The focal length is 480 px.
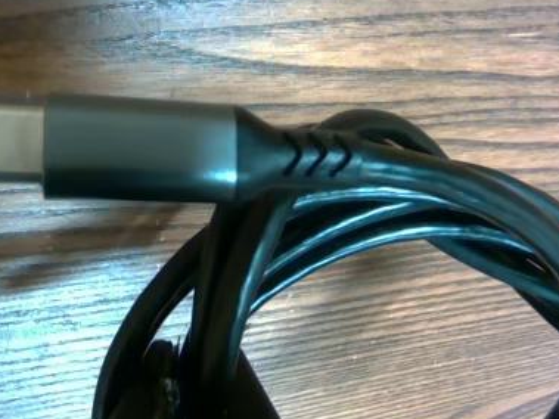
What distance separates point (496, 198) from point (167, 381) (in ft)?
0.202

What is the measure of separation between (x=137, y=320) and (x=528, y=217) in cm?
7.2

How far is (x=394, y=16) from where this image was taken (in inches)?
5.45

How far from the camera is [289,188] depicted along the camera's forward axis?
0.067m

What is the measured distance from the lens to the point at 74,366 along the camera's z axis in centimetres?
14.3

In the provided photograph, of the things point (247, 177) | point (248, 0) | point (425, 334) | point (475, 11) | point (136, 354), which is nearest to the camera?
point (247, 177)

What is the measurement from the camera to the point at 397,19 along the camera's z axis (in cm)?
13.9

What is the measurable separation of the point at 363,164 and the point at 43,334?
4.40 inches

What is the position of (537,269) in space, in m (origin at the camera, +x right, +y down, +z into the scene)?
(0.052, 0.012, 0.107)

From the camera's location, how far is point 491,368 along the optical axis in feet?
0.756

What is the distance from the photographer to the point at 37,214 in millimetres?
119

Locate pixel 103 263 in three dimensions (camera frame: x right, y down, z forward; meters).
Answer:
(-0.050, 0.016, 0.132)

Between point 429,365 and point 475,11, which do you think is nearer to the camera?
point 475,11

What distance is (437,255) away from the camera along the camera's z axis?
0.186m

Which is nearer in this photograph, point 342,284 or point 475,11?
point 475,11

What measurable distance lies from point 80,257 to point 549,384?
235mm

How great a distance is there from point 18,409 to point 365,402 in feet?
0.439

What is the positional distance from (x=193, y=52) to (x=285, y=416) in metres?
0.142

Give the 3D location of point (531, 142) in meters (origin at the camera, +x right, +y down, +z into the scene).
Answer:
(0.086, -0.024, 0.180)

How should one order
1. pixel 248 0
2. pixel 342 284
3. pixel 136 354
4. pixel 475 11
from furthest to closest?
pixel 342 284 → pixel 475 11 → pixel 248 0 → pixel 136 354

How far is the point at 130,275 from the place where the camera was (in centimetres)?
13.7

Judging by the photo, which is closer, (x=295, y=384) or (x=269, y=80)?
(x=269, y=80)

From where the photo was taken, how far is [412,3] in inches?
5.47
